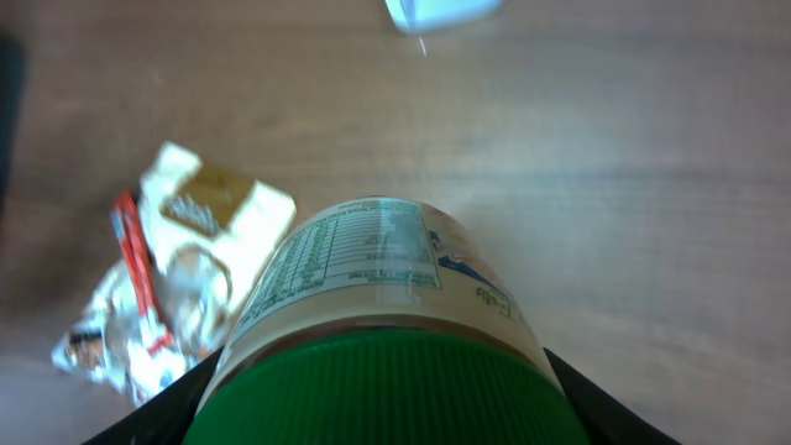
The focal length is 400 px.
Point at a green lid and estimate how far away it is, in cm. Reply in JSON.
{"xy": [388, 385], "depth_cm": 5.6}
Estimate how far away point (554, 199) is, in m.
0.304
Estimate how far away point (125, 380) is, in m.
0.353
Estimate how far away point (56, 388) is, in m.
0.408
